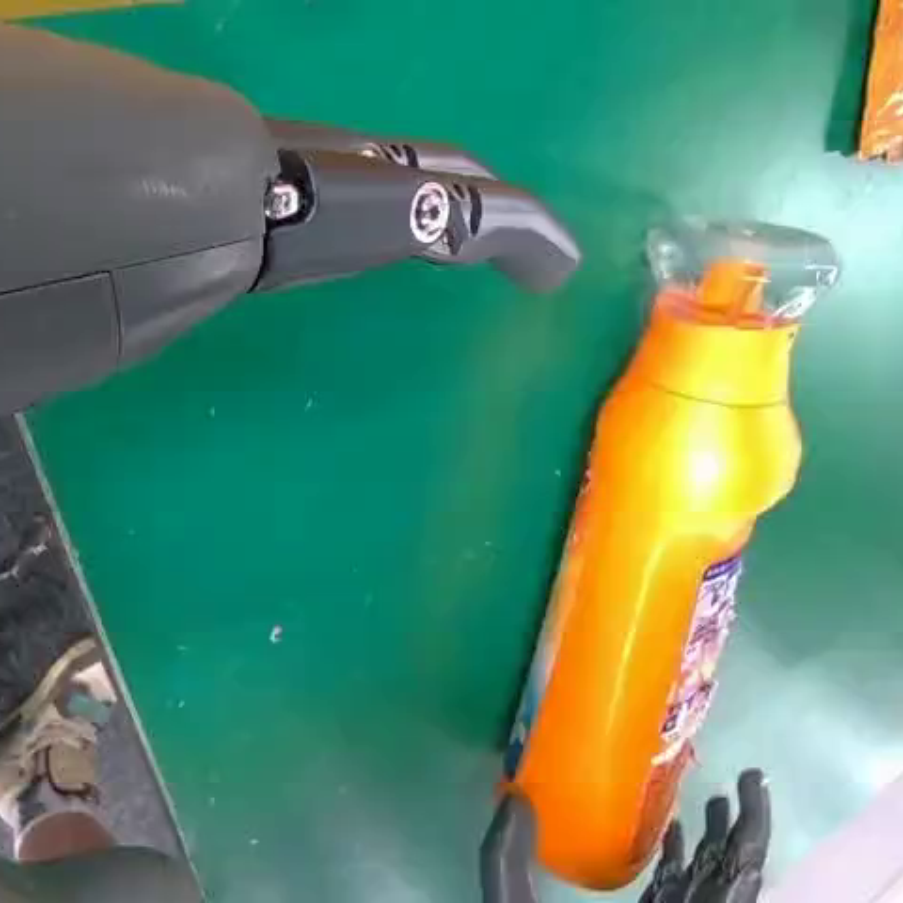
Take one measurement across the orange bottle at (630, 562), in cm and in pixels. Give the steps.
Physical size ~ 6.8 cm
Edge pixels: (565, 544), (735, 591)
Apparent size = sqrt((735 - 565)**2 + (591 - 544)**2) = 176 px
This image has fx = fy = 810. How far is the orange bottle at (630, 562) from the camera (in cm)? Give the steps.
Distance from the camera = focal length * physical size / apparent size = 810 * 6.8 / 176 = 31.3 cm
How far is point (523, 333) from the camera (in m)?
0.282
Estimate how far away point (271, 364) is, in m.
0.236
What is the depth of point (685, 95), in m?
0.271
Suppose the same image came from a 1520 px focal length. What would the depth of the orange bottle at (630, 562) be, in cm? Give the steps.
Distance from the camera = focal length * physical size / apparent size = 1520 * 6.8 / 176 = 58.7 cm
